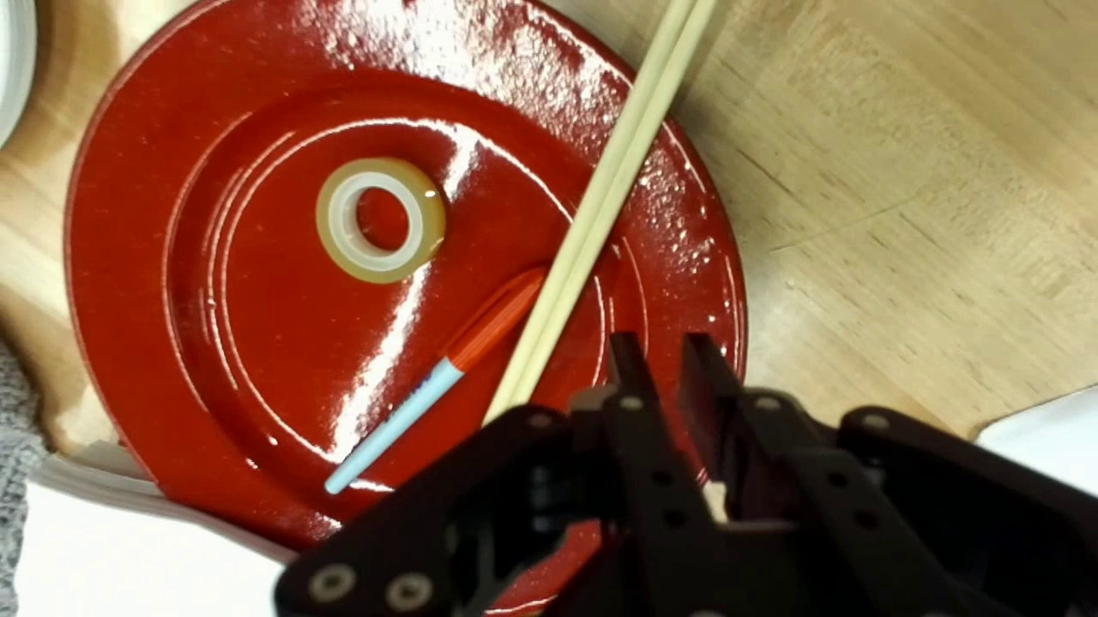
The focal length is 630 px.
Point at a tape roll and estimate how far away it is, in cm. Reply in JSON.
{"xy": [423, 206], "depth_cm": 22.8}
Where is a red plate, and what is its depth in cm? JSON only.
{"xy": [120, 256], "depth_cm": 24.3}
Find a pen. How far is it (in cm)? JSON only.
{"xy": [404, 421], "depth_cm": 25.8}
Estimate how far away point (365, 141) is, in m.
0.230
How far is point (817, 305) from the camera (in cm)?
23.2
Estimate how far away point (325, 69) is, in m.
0.213
